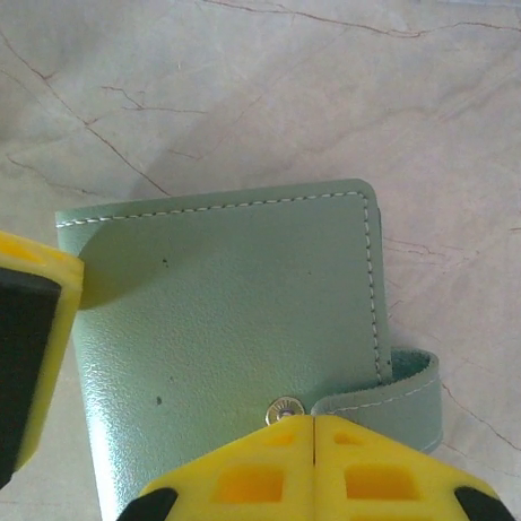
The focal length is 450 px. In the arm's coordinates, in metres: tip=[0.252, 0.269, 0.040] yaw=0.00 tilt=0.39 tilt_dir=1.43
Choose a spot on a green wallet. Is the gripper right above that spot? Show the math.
Green wallet: pixel (234, 306)
Spot straight below the gripper: (310, 421)
Error right in the picture: about -0.017 m
Error up in the picture: about 0.027 m
Picture right, in the arm's axes = (cos(yaw), sin(yaw)) = (cos(0.00), sin(0.00)) = (1.000, 0.000)
Picture up, in the arm's axes = (-sin(yaw), cos(yaw)) = (0.000, 1.000)
Move = error right * picture right + error up * picture up = -0.017 * (1.000, 0.000) + 0.027 * (0.000, 1.000) = (-0.017, 0.027) m
Target = tip + move = (0.252, 0.269) + (-0.017, 0.027) = (0.235, 0.296) m
Distance to move = sqrt((-0.017)^2 + 0.027^2) = 0.032 m
Lined up (within 0.02 m)? 0.032 >= 0.02, so no
